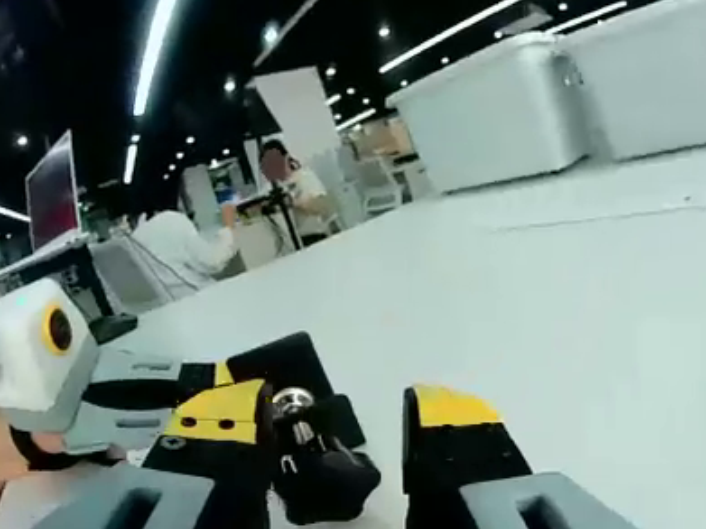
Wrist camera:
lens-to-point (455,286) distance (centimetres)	33.9
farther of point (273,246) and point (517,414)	point (273,246)
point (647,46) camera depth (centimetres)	39.3
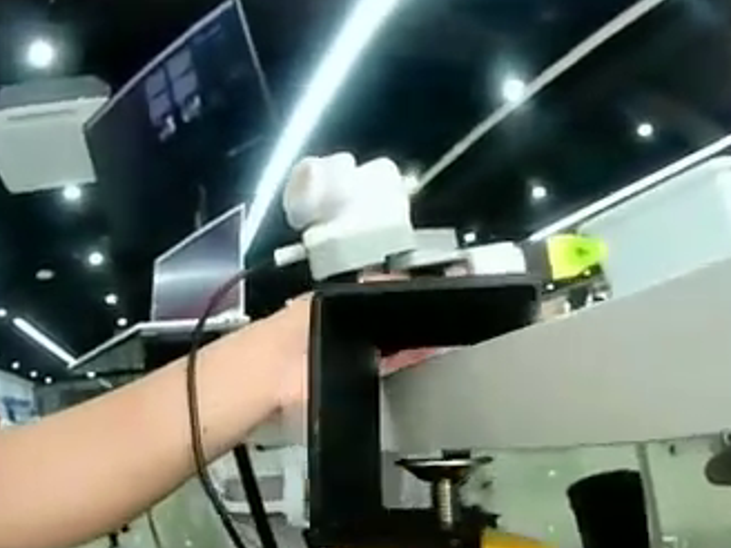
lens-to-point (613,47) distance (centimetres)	291.8
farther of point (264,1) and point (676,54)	point (676,54)
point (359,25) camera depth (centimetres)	229.2
